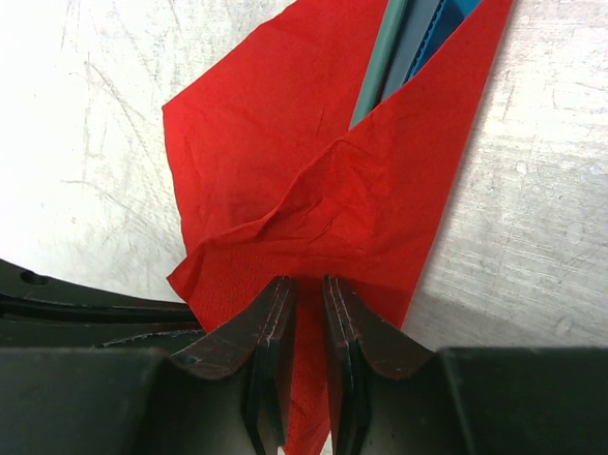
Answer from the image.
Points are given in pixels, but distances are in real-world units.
Going straight from pixel (40, 23) to pixel (294, 265) covers 37.6 cm.
Going straight from pixel (318, 249) to pixel (464, 194) covers 5.4 cm.
Going straight from pixel (297, 217) to pixel (408, 121) covers 5.0 cm.
By my estimate, pixel (464, 194) is 13.8 cm from the camera.
Looking through the camera, pixel (294, 265) is about 15.1 cm away.
